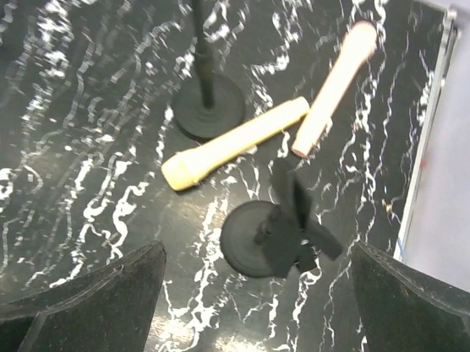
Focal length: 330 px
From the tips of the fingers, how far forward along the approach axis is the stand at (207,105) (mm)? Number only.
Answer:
337
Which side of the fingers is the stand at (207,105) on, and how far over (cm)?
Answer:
8 to the left
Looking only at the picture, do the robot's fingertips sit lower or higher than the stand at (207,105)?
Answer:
lower
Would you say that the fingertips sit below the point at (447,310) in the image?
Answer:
no
